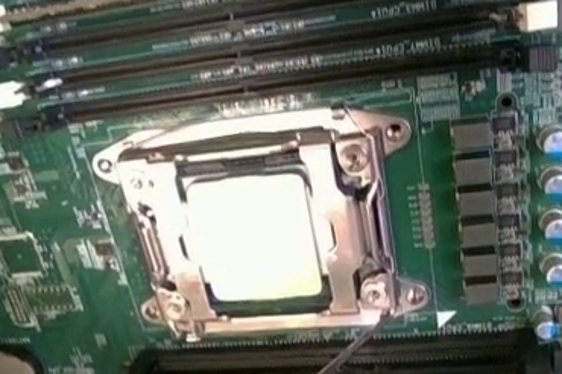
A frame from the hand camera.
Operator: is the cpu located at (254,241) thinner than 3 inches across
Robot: yes
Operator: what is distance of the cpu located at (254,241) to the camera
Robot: It's roughly 7.5 inches from the lens.
